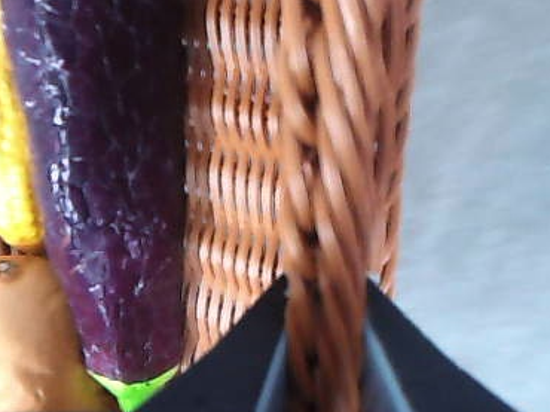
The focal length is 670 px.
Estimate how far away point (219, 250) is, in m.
0.187
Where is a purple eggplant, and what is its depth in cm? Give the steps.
Pixel: (89, 6)
Edge pixels: (27, 120), (184, 95)
Size in pixels = √((184 - 27)² + (120 - 95)²) = 159 px
Physical size ≈ 4.0 cm
Distance from the camera = focal length · physical size / size in pixels = 670 · 4.0 / 159 = 16.9 cm
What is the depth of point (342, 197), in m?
0.105
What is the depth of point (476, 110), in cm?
28.4
